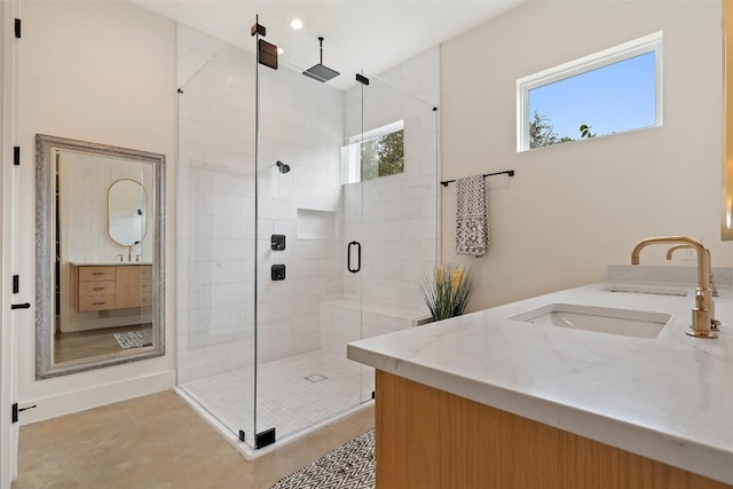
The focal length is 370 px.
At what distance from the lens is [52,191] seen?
2.36 m

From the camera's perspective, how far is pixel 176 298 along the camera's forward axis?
2.89 metres

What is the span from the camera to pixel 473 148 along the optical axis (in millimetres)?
3033

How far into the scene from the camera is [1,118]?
1.58m

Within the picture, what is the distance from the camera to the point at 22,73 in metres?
2.26

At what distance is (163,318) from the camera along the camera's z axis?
2818 mm

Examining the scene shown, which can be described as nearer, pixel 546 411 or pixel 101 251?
pixel 546 411

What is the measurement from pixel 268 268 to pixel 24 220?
156cm

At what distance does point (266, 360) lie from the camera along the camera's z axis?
3148 millimetres

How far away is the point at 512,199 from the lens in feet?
9.14

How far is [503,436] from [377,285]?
3.05 meters

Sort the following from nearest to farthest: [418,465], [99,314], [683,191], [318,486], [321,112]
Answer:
[418,465], [318,486], [683,191], [99,314], [321,112]

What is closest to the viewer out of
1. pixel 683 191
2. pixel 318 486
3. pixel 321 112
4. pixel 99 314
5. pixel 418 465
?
pixel 418 465

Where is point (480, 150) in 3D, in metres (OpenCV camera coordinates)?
(0.93, -0.77, 2.99)

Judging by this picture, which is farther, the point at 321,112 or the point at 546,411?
the point at 321,112

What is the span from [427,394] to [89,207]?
9.25 feet

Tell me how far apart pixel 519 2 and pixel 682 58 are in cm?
118

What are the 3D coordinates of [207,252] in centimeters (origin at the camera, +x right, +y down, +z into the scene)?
(-121, 6, 280)

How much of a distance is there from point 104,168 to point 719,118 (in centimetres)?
381

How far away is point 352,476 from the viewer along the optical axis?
5.55 feet

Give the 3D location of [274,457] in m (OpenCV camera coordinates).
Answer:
(-0.48, 1.10, 1.89)

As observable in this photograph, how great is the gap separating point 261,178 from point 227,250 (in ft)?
1.94

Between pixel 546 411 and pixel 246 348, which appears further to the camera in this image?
pixel 246 348
